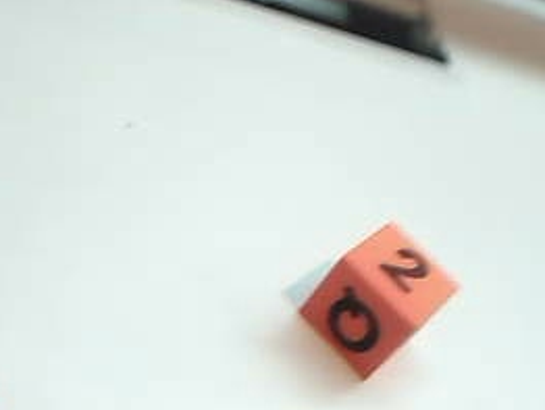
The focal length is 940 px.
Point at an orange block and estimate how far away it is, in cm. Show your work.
Pixel: (383, 290)
Opposite edges: (331, 342), (420, 253)
Size in pixels = √((420 - 331)² + (342 - 253)²) = 126 px
Actual size ≈ 6.6 cm
Depth = focal length × actual size / size in pixels = 940 × 6.6 / 126 = 49.2 cm
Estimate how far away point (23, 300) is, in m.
0.430
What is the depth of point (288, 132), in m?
0.610
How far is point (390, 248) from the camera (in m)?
0.491
